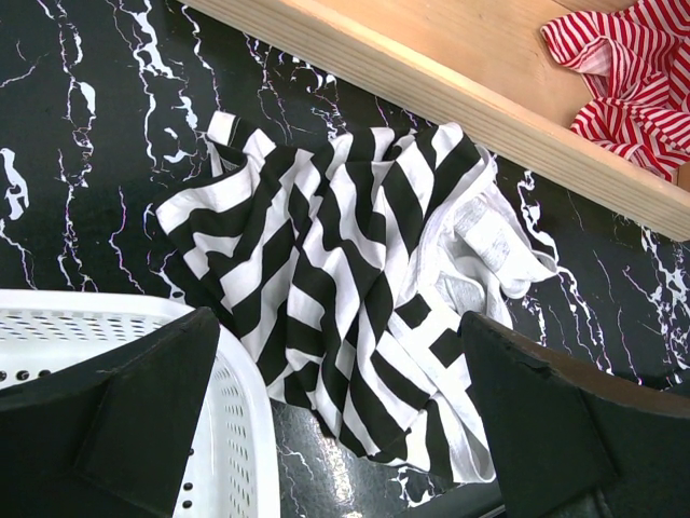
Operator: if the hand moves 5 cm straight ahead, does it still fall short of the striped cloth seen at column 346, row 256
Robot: Yes.
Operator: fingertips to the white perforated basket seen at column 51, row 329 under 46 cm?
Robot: Yes.
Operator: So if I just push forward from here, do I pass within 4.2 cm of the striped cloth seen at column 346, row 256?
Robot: No.
